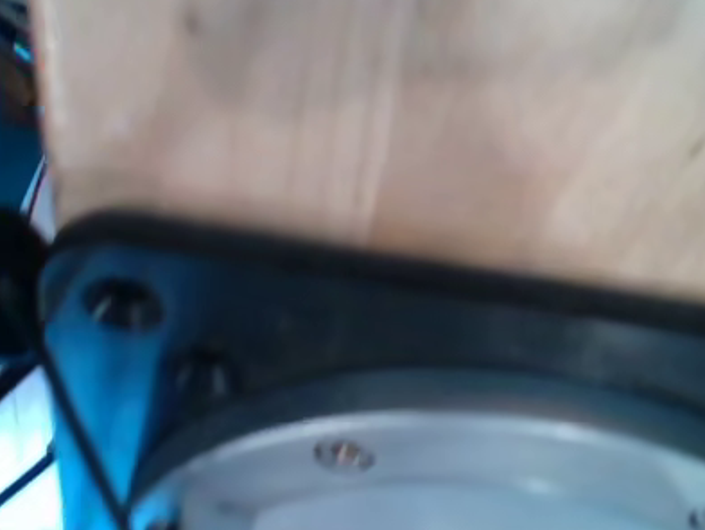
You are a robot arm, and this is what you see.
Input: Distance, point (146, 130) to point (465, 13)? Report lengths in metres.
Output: 0.043 metres
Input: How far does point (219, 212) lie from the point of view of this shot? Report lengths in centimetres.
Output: 14.7 centimetres
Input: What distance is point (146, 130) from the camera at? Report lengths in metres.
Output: 0.138 metres
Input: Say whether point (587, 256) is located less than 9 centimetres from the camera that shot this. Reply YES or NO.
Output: NO
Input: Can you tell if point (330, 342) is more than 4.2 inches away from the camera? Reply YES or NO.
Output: YES
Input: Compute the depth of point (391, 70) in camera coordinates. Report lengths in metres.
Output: 0.128 metres
